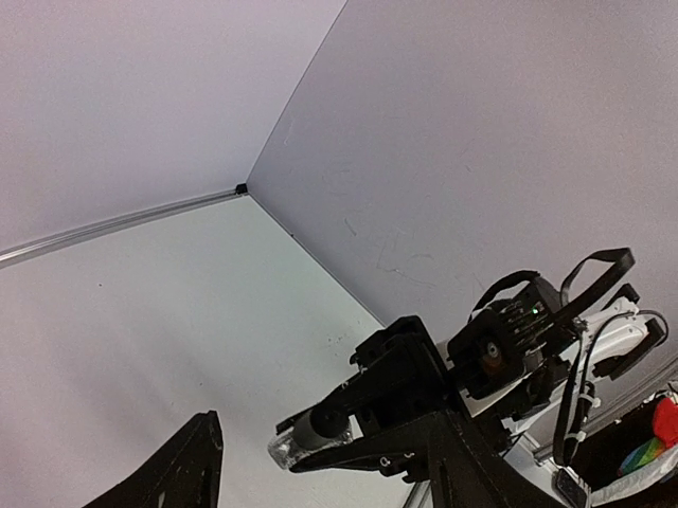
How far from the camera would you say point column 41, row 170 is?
About 16.6 in.

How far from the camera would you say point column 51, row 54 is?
About 12.5 in.

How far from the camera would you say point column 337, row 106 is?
About 29.8 in.

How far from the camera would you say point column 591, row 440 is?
About 43.8 in.

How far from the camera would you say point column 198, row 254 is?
About 26.5 in.

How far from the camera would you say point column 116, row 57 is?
About 15.8 in.

